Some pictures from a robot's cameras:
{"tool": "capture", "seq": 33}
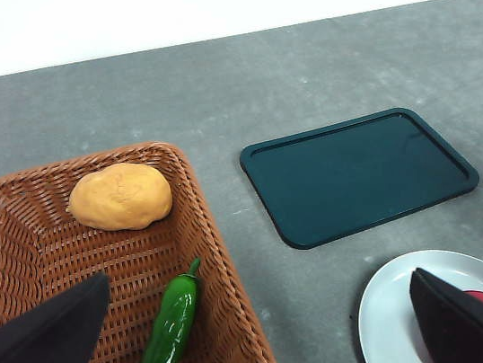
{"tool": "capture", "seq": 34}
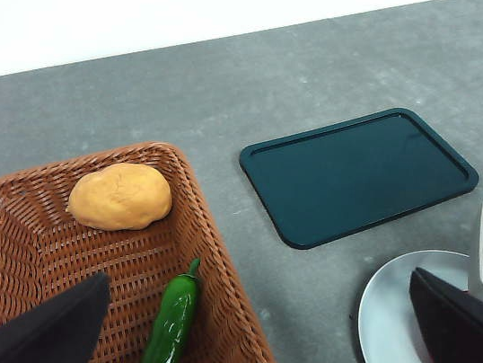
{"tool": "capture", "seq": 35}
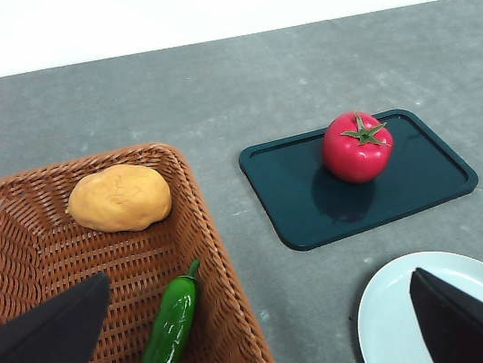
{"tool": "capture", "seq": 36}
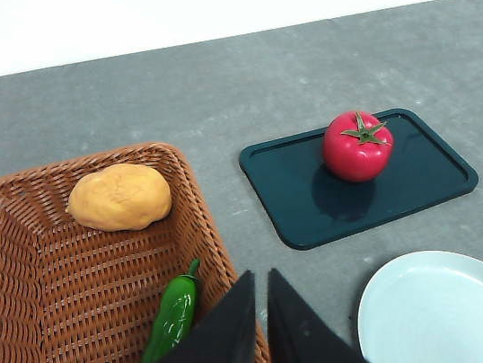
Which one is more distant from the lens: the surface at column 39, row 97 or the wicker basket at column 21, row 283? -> the surface at column 39, row 97
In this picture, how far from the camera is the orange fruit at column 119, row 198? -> about 39.0 cm
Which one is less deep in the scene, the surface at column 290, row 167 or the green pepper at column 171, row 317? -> the green pepper at column 171, row 317
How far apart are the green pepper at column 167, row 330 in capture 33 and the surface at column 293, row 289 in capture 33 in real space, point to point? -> about 13.3 cm
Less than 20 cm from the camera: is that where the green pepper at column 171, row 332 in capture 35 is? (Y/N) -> N
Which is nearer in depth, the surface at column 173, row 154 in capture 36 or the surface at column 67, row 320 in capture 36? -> the surface at column 67, row 320 in capture 36
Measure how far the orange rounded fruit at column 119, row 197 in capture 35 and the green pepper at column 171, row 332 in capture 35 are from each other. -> about 13.4 cm
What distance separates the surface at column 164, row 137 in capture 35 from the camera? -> about 55.8 cm
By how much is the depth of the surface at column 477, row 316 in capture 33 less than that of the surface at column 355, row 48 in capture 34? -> 64.9 cm
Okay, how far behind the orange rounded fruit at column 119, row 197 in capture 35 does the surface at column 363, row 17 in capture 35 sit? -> about 43.8 cm
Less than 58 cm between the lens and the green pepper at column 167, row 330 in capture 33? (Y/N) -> Y
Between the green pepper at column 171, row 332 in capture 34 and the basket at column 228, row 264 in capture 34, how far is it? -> about 6.9 cm
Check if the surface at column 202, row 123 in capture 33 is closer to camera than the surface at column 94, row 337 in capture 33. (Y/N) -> N
